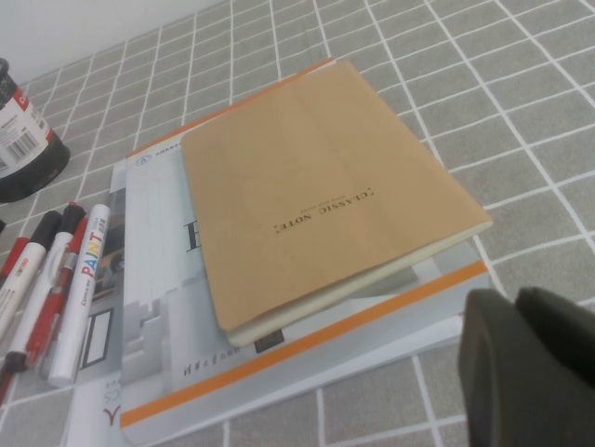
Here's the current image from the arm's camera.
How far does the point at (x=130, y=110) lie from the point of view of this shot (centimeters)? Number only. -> 58.4
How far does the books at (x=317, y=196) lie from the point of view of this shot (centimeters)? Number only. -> 32.5
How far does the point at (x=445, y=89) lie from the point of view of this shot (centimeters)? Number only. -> 40.1
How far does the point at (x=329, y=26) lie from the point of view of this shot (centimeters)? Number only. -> 54.2
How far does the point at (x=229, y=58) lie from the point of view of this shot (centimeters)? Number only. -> 57.8
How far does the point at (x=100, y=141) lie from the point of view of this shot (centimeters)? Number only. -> 55.8
